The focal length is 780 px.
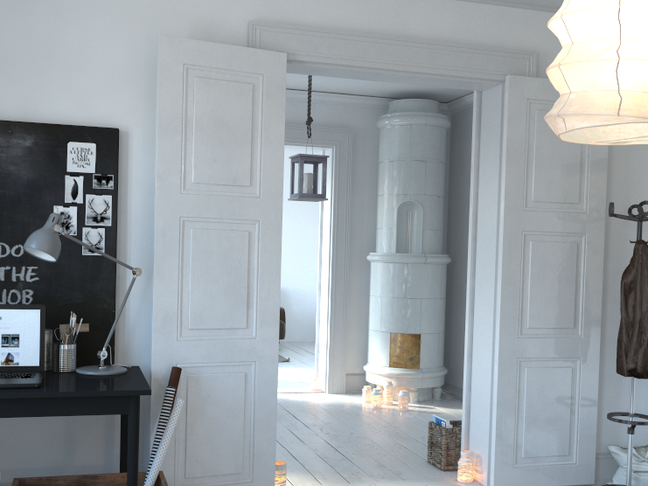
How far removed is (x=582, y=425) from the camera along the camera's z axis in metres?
4.53

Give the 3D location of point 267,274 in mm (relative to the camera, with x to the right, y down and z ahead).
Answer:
(-291, 164, 3953)

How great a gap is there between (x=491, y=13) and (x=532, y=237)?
1276mm

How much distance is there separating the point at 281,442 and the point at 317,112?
3.28 meters

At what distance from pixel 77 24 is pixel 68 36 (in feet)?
0.23

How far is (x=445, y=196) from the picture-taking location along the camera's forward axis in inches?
304

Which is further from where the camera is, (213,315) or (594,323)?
(594,323)

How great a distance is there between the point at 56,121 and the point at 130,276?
0.83 metres

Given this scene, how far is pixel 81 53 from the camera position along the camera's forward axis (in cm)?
376

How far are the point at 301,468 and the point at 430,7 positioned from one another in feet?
9.19

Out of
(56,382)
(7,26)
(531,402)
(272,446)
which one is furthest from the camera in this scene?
(531,402)

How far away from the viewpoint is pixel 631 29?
1.49 meters

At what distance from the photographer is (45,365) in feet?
11.4

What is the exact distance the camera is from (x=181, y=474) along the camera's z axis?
376cm

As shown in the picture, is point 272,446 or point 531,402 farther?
point 531,402

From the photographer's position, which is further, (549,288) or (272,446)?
(549,288)

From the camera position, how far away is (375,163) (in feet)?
24.6

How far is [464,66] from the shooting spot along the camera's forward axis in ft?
14.3

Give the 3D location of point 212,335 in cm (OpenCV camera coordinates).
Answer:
(-56, 46, 383)

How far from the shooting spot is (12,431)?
3.65 meters

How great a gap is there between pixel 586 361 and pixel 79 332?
2.85 m

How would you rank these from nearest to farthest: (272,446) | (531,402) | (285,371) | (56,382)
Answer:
(56,382) < (272,446) < (531,402) < (285,371)

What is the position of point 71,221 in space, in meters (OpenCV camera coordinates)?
(-1.21, -0.10, 3.69)
